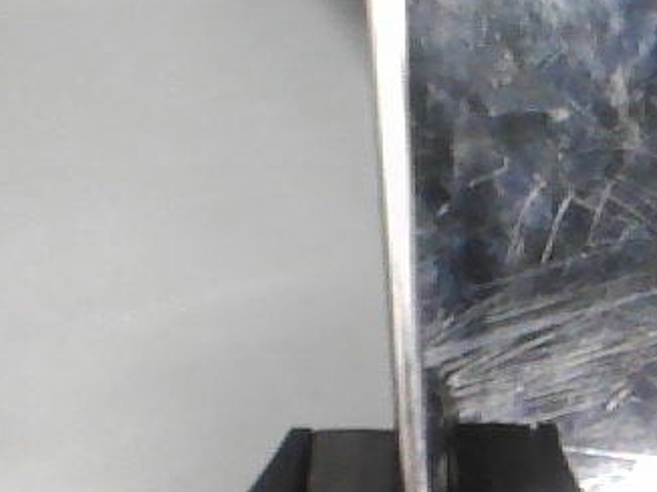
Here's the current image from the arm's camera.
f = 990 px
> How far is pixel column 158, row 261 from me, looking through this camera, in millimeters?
roughly 1463 mm
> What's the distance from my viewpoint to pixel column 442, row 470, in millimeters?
roughly 109 mm
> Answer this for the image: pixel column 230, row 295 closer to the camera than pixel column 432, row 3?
no
